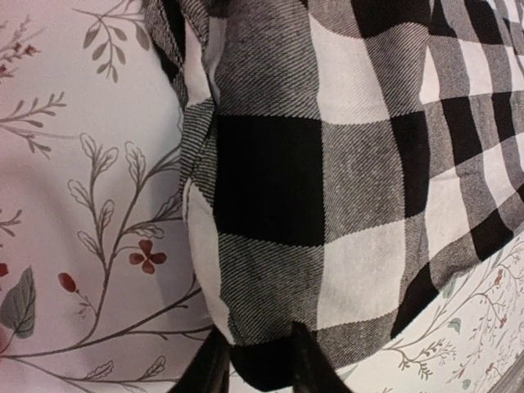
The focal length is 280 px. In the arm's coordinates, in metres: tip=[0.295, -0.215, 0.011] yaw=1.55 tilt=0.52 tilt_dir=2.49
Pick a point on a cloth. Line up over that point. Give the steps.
Cloth: pixel (352, 178)
Going straight down, the gripper lands at: (253, 323)
Error right in the picture ≈ 0.031 m
Error up in the picture ≈ 0.057 m
Picture right, in the arm's axes = (cos(yaw), sin(yaw)) = (cos(1.55), sin(1.55)) = (0.021, 1.000)
Picture up, in the arm's axes = (-sin(yaw), cos(yaw)) = (-1.000, 0.021)
Move = error right · picture right + error up · picture up = 0.031 · (0.021, 1.000) + 0.057 · (-1.000, 0.021) = (-0.056, 0.032) m
Target = tip + move = (0.295, -0.215) + (-0.056, 0.032) = (0.239, -0.183) m
Distance to move = √((-0.056)² + 0.032²) = 0.064 m
Lined up to begin with (within 0.02 m)? 0.064 ≥ 0.02, so no
